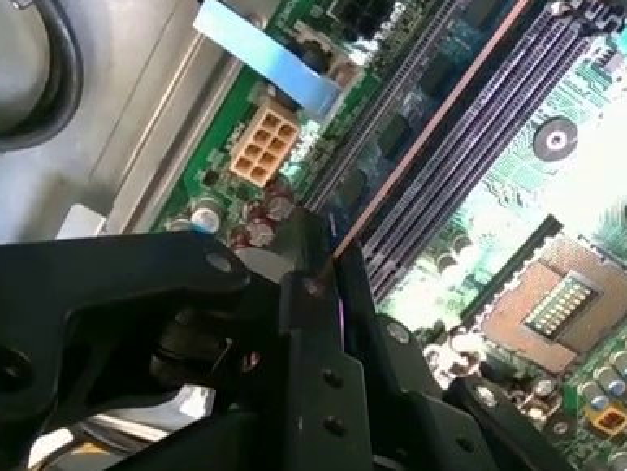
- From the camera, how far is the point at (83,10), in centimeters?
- 16.6 cm
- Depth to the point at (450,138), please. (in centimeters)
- 16.7 cm
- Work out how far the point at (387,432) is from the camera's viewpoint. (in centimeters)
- 9.7 cm
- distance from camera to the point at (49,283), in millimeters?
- 83 mm
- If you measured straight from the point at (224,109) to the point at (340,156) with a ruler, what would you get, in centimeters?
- 3.2 cm
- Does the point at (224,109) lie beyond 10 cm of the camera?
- yes
